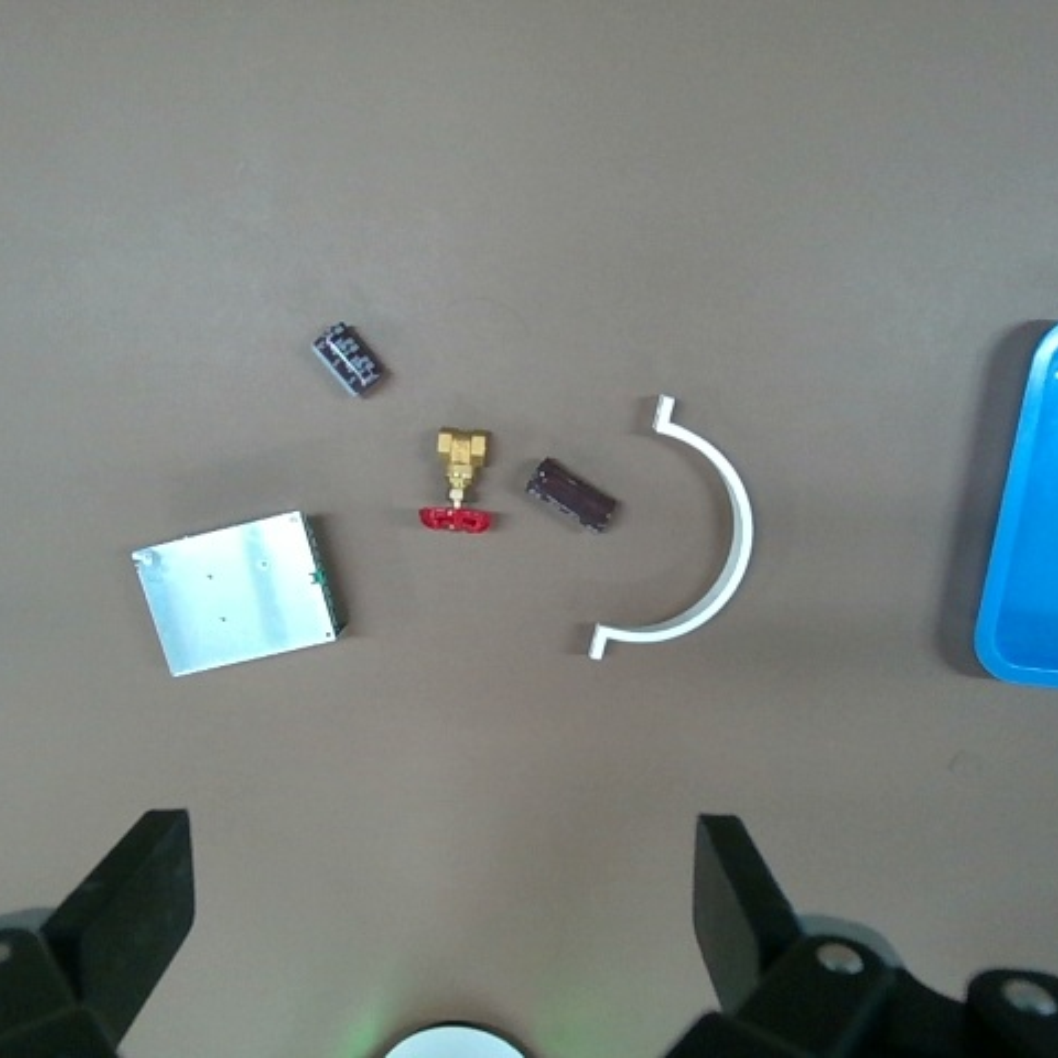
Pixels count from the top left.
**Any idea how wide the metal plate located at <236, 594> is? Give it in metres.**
about 0.134 m

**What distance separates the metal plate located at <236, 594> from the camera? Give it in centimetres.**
about 62.0 cm

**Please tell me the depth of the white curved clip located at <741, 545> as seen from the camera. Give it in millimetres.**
about 615 mm

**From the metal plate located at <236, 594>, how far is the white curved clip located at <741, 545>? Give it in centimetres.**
about 36.7 cm

